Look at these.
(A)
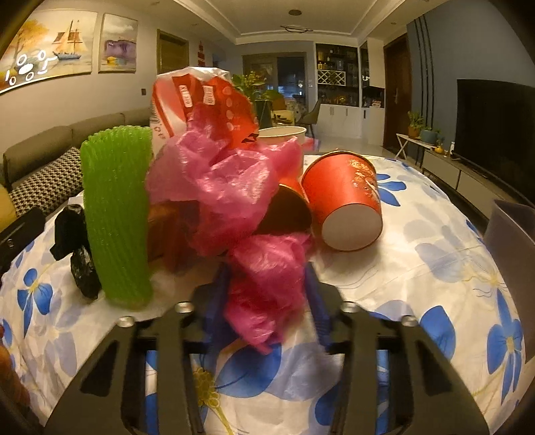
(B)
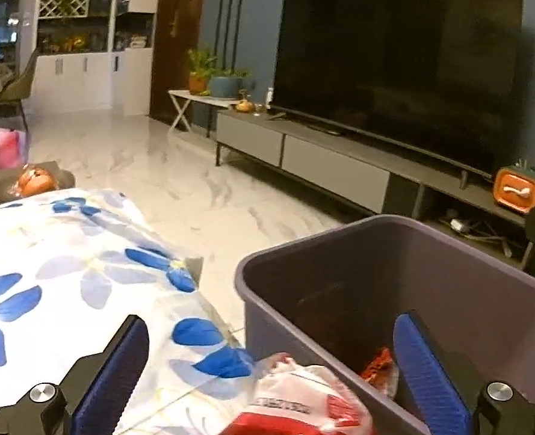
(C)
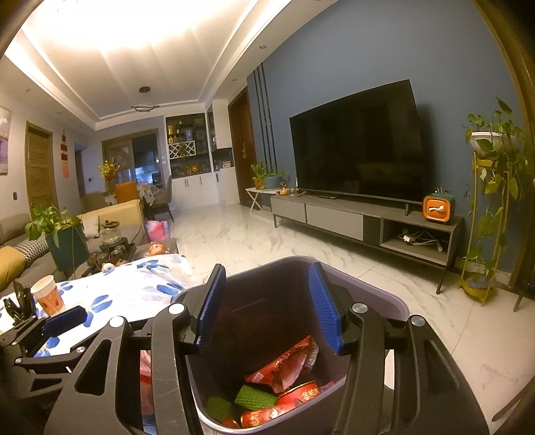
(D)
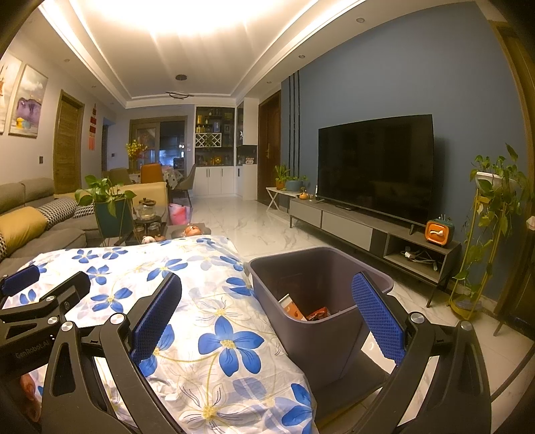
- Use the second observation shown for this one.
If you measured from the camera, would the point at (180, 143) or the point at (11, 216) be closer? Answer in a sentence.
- Depth-wise, of the point at (180, 143) and the point at (11, 216), the nearer is the point at (11, 216).
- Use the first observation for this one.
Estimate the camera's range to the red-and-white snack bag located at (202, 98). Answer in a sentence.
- From where the picture was taken, the red-and-white snack bag located at (202, 98) is about 11.3 cm away.
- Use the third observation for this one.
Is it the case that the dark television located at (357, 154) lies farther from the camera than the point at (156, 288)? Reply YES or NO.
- YES
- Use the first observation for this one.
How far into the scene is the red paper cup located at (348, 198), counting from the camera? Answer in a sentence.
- In camera coordinates, the red paper cup located at (348, 198) has a depth of 14.8 cm.
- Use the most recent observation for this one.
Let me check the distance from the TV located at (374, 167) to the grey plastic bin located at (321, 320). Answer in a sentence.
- The segment joining the TV located at (374, 167) and the grey plastic bin located at (321, 320) has a length of 173.0 cm.
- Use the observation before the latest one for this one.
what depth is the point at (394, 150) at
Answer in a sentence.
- The distance between the camera and the point at (394, 150) comes out to 116.6 cm.
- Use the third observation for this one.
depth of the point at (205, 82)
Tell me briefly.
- The depth of the point at (205, 82) is 334.9 cm.
